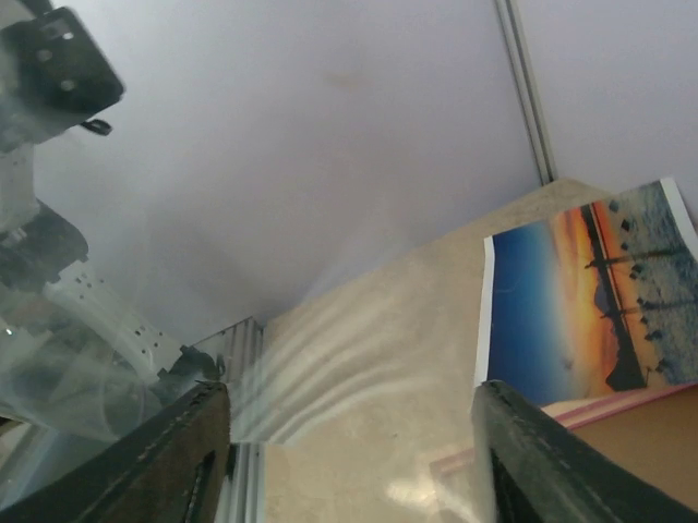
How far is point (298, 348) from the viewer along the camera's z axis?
2.602 ft

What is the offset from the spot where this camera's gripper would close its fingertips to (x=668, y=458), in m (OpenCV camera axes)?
(0.285, 0.145, 0.283)

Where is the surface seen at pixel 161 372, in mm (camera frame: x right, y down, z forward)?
(-265, 159, 599)

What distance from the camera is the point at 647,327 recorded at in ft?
1.645

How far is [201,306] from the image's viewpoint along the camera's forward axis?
953 millimetres

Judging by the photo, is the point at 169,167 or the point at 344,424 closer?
the point at 344,424

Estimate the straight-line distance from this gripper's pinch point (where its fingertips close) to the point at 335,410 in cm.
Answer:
55.5

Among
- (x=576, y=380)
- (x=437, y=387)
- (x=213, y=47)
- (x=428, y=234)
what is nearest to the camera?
(x=576, y=380)

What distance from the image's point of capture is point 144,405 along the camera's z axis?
824 mm

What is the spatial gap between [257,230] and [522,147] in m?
0.593

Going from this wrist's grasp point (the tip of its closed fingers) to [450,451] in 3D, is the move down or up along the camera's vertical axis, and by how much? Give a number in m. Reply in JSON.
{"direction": "down", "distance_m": 0.185}

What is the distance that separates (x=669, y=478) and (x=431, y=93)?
711mm

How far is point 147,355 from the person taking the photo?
59.7 cm

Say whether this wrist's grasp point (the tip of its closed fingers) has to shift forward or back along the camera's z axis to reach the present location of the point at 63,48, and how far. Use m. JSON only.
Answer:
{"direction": "forward", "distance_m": 0.207}

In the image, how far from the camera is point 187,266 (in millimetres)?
909

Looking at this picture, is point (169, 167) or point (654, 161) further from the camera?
point (169, 167)

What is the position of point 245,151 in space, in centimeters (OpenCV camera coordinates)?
(-20.2, -20.9, 83.0)

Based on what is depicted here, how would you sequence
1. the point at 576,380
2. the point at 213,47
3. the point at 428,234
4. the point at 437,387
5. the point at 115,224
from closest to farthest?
the point at 576,380
the point at 437,387
the point at 213,47
the point at 115,224
the point at 428,234

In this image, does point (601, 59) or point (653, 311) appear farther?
point (601, 59)

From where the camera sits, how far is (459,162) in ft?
2.968

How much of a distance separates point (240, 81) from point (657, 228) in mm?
724

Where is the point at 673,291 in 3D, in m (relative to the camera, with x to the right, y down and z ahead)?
(0.405, 0.040, 0.527)

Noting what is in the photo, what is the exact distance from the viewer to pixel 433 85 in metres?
0.834

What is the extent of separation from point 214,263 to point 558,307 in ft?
2.189

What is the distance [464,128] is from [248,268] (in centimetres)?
54.4

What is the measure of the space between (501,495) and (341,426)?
54.0 cm

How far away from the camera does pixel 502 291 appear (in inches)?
26.39
